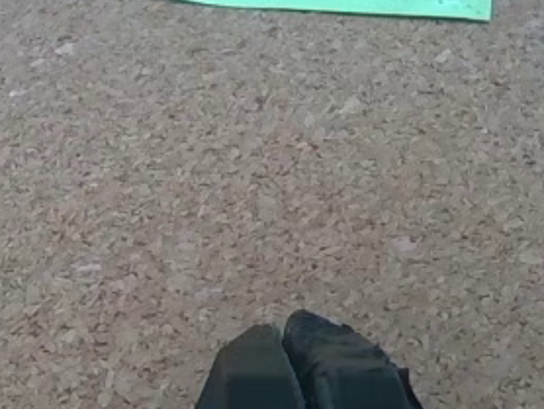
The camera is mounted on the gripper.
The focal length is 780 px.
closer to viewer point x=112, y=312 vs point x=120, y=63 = point x=112, y=312
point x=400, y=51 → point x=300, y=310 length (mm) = 70
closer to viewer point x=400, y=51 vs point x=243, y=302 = point x=243, y=302
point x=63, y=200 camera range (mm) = 132
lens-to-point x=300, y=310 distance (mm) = 114
